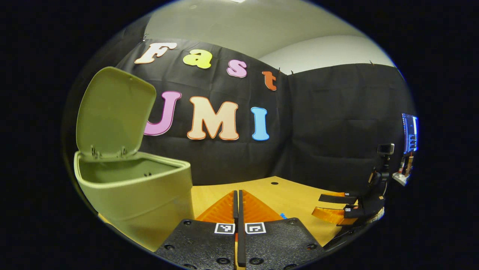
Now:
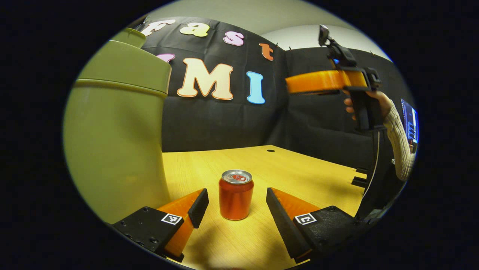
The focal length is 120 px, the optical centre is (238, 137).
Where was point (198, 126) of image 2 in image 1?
[207, 165]
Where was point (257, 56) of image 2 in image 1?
[260, 87]
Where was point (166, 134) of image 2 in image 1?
hidden
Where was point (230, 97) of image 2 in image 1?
[236, 137]
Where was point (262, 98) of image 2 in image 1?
[267, 134]
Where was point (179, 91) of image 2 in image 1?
[188, 134]
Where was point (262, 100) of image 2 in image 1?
[267, 136]
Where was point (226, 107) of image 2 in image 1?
[233, 147]
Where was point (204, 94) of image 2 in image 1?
[212, 136]
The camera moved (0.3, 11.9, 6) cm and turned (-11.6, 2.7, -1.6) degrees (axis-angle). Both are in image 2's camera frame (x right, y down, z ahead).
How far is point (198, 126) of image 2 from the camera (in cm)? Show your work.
Same point in image 1: (207, 165)
Lens distortion: too large to triangulate
Estimated depth ≈ 66.6 cm
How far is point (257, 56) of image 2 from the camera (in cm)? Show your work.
Same point in image 1: (260, 87)
Lens distortion: too large to triangulate
Estimated depth ≈ 79.9 cm
